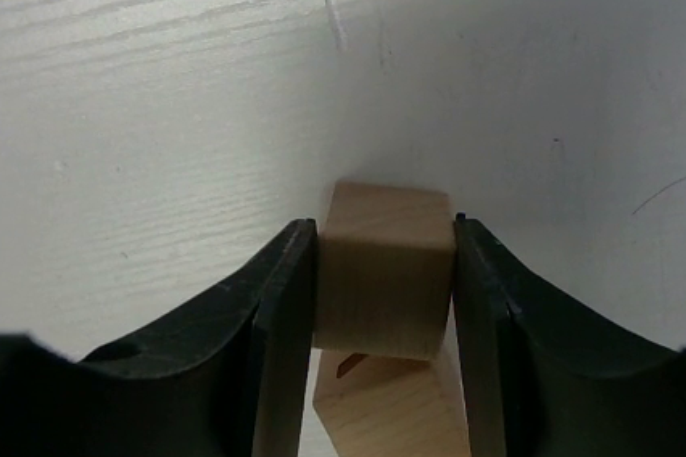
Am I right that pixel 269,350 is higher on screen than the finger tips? No.
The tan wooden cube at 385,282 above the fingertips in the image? No.
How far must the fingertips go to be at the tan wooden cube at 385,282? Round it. The fingertips are 2cm from the tan wooden cube at 385,282.
